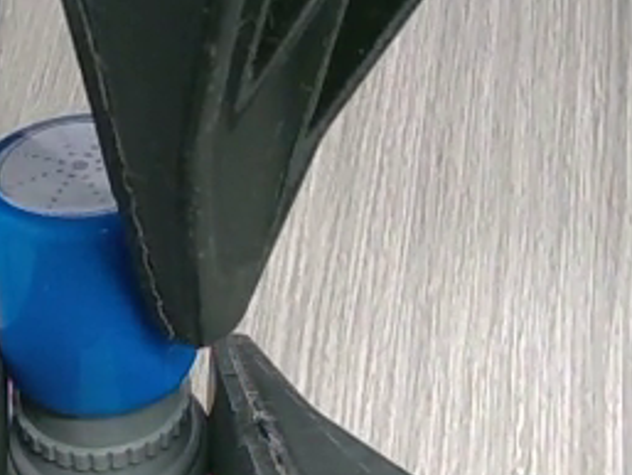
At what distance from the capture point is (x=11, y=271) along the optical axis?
11.3 cm

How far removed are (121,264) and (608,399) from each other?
0.256 metres

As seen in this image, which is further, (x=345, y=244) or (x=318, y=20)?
(x=345, y=244)

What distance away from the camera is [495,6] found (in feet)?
1.282

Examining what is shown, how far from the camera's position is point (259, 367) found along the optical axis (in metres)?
0.128

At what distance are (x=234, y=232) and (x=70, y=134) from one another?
0.099ft

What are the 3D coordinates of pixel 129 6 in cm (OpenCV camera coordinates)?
(-1.4, -1.8, 7.3)

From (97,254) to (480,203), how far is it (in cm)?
26.0

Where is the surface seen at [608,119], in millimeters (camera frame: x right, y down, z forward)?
(105, -43, 377)

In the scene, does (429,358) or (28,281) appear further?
(429,358)

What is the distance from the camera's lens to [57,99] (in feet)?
1.131

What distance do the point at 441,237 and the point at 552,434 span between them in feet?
0.242

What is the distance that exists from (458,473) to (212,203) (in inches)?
9.43

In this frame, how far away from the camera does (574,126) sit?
1.228 ft

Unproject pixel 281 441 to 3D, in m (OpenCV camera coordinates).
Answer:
(-0.004, 0.021, 0.100)

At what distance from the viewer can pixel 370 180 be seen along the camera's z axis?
352mm

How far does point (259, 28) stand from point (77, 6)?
0.051 ft

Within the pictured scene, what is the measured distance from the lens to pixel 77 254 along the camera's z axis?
10.8 cm

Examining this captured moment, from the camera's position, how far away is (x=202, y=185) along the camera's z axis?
91mm

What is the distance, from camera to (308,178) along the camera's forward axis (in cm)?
34.8
